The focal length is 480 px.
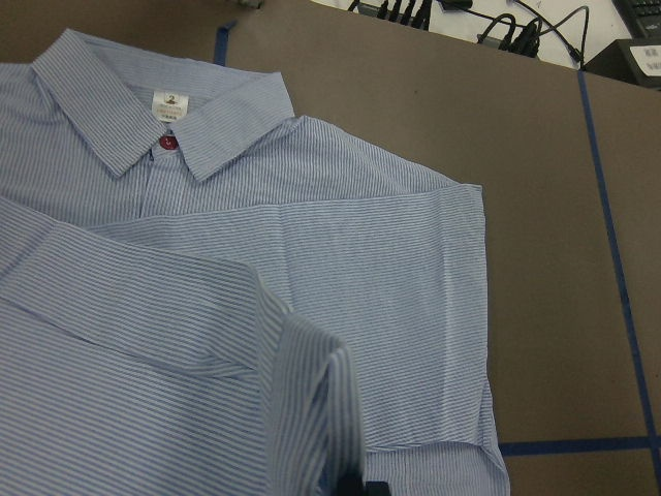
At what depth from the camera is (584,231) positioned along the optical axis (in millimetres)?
475

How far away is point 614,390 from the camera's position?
42.6 cm

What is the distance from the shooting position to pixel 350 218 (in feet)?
1.290

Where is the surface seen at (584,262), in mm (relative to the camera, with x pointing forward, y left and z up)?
(462, -244, -12)

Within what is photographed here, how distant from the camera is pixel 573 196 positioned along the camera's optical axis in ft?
1.594

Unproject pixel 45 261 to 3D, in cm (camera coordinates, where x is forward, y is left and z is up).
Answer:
(30.9, 18.4, -0.7)

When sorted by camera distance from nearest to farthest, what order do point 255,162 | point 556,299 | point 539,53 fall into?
1. point 255,162
2. point 556,299
3. point 539,53

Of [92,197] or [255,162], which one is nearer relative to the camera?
[92,197]

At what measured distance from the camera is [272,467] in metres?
0.201

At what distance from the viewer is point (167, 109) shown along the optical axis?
371mm

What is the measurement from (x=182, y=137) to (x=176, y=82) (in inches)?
2.09

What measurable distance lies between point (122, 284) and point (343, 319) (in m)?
0.156

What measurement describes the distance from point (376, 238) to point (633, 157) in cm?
34.5

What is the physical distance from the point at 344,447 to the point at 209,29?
0.368 meters

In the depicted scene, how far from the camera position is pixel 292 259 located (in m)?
0.364

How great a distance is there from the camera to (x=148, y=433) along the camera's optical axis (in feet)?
0.959

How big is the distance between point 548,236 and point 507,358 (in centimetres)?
13.3

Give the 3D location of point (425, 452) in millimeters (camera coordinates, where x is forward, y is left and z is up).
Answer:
(349, -68, -146)

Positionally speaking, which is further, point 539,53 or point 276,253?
point 539,53

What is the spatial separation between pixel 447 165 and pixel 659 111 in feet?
1.085

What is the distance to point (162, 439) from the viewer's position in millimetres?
294

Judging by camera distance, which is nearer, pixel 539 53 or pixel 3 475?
pixel 3 475

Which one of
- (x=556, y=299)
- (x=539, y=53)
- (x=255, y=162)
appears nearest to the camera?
(x=255, y=162)
